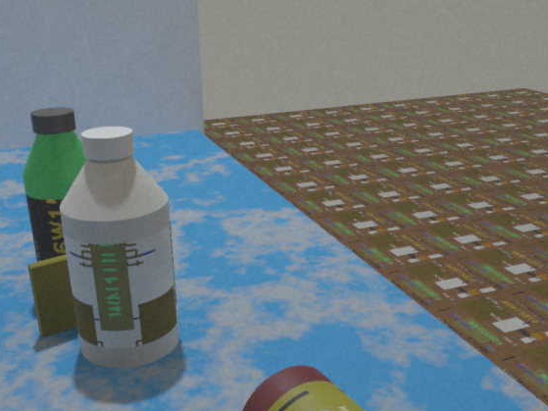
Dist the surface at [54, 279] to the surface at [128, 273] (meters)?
0.079 m.
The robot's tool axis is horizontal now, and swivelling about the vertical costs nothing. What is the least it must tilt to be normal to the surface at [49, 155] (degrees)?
27°.
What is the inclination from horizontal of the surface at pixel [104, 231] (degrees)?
90°.
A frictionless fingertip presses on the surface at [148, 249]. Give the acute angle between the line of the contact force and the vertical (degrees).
90°.
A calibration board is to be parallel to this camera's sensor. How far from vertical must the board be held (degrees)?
20°.
